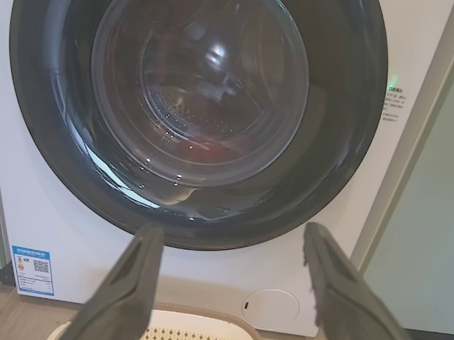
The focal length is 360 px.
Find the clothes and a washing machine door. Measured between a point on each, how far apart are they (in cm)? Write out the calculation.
Clothes: pixel (205, 152), depth ~ 57.4 cm
Washing machine door: pixel (197, 77), depth ~ 52.7 cm
Offset in the image plane ~ 10.6 cm
Depth offset = 57.4 - 52.7 = 4.7 cm
Straight-line distance = sqrt(offset in the image plane**2 + depth offset**2) = sqrt(10.6**2 + 4.7**2) = 11.6 cm
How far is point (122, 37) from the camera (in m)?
0.498
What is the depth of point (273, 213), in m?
0.561
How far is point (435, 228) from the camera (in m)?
0.628
